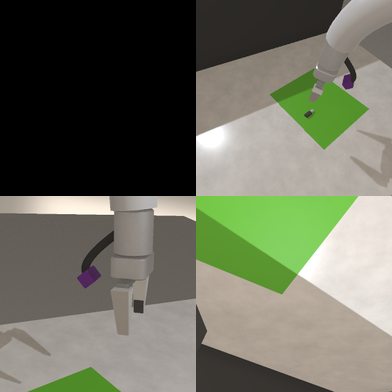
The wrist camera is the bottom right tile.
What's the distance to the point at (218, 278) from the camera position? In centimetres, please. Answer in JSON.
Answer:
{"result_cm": 36.6}
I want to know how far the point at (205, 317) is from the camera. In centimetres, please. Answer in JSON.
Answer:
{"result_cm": 46.6}
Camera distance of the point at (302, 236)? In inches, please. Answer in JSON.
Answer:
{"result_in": 11.1}
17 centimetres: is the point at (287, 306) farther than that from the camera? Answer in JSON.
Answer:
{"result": true}
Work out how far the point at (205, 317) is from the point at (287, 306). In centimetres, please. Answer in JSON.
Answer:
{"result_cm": 18.7}
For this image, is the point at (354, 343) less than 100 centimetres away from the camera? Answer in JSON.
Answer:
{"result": true}
